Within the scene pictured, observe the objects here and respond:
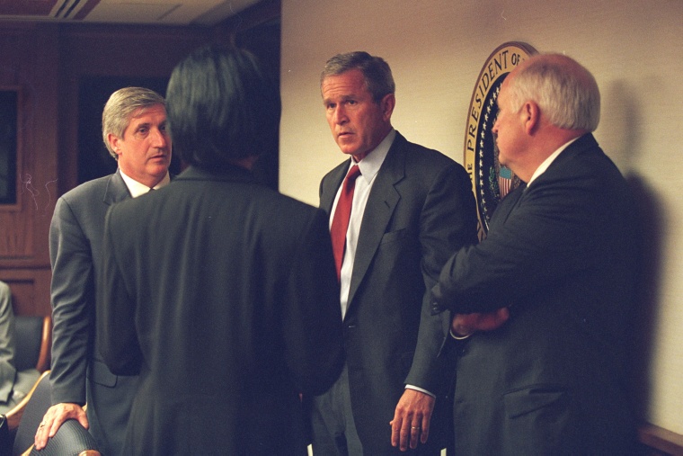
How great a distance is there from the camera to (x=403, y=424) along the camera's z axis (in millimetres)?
4331

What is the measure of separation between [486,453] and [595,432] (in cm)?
33

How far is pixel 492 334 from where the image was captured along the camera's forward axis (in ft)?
12.6

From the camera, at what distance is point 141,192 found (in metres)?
4.52

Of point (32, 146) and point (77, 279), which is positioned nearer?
point (77, 279)

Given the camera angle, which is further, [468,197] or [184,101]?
[468,197]

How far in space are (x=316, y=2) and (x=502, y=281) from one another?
5765mm

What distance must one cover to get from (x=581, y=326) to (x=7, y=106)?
9583mm

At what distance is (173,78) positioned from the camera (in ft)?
8.91

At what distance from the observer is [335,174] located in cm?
514

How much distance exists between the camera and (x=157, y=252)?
272 cm

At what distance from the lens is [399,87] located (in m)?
7.08

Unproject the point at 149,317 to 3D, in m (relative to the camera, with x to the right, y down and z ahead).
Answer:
(-0.35, 0.16, 2.78)

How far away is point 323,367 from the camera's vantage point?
8.96ft

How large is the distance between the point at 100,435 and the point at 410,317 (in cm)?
94

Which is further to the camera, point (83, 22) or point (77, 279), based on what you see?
point (83, 22)

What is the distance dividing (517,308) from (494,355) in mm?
148

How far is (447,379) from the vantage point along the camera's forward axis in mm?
4385

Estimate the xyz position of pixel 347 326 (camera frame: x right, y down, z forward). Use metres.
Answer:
(0.02, 0.29, 4.51)

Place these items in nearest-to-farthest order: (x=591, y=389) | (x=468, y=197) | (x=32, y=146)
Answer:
(x=591, y=389), (x=468, y=197), (x=32, y=146)

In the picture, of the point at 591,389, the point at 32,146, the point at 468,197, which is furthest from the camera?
the point at 32,146

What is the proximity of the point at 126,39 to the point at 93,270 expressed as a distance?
9.16 m

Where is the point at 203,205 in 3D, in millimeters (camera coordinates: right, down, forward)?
(-239, -39, 2678)
